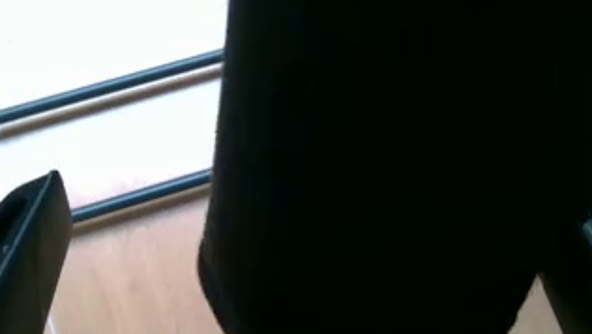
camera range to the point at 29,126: 90.3cm.
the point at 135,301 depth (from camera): 86.8cm.
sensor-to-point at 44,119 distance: 90.9cm.
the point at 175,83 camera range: 94.7cm.
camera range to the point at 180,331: 86.5cm.
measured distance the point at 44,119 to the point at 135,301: 31.0cm.
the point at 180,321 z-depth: 86.9cm.
